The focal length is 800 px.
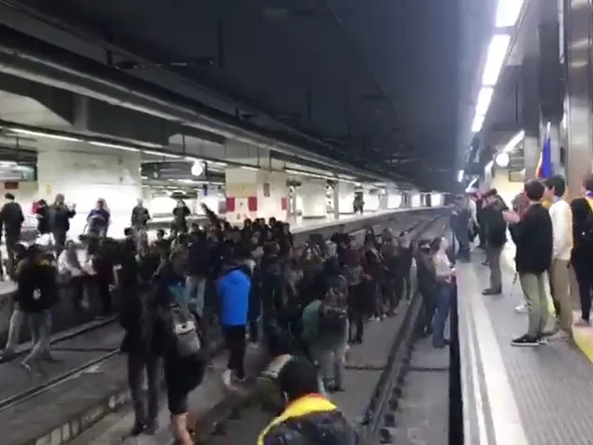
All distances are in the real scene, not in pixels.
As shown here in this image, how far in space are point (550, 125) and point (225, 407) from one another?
22.9 ft

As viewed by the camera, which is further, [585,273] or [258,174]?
[258,174]

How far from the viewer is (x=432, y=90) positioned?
1687 centimetres

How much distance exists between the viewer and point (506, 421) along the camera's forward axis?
19.0ft

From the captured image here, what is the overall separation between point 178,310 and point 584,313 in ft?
15.9

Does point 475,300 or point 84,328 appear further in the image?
point 84,328

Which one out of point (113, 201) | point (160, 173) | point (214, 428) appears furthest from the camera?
point (160, 173)

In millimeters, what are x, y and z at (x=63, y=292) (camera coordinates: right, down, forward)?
(-4863, 1460, 16532)

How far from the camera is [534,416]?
19.4ft

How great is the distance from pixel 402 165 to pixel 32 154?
1010 inches

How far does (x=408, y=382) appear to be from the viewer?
43.6 ft

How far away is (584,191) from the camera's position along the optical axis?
29.3ft

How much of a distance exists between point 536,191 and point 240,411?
17.9ft

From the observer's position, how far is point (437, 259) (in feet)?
42.5

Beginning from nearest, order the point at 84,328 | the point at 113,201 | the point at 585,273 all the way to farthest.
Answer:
the point at 585,273 → the point at 84,328 → the point at 113,201

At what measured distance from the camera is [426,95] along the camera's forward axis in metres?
17.8

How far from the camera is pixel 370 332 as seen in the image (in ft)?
55.3

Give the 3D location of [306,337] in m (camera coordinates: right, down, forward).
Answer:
(0.11, 1.25, 8.67)

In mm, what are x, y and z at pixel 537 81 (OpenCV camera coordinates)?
(4439, -2600, 14779)

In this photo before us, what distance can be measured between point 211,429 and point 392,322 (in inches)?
340

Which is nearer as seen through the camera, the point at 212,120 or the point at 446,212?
the point at 212,120

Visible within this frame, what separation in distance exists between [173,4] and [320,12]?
187 cm

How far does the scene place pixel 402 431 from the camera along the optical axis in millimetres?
10292
